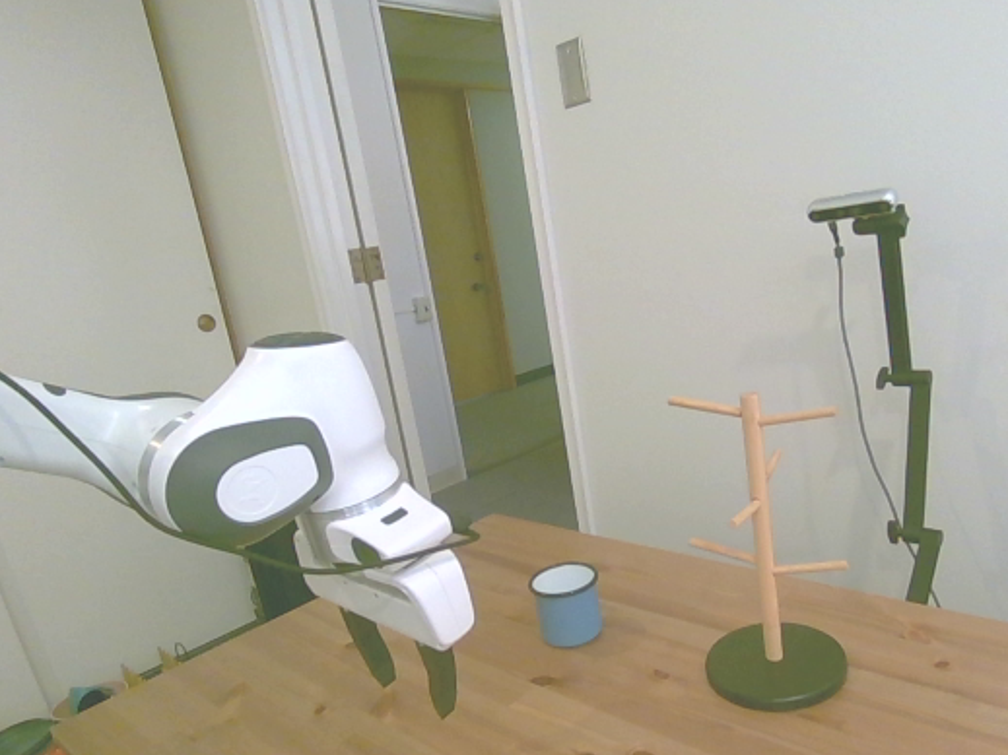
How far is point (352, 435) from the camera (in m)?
0.583
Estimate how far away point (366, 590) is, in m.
0.650
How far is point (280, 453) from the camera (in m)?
0.527
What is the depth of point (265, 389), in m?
0.543
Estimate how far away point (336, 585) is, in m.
0.681
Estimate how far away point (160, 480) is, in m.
0.509
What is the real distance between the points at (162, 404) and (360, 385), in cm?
15.0
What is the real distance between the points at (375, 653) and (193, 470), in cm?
29.3
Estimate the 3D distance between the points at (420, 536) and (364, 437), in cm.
8.7
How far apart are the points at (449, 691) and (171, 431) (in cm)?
31.7
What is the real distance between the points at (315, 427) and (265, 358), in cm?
6.2
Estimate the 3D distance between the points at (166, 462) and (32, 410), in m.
0.102
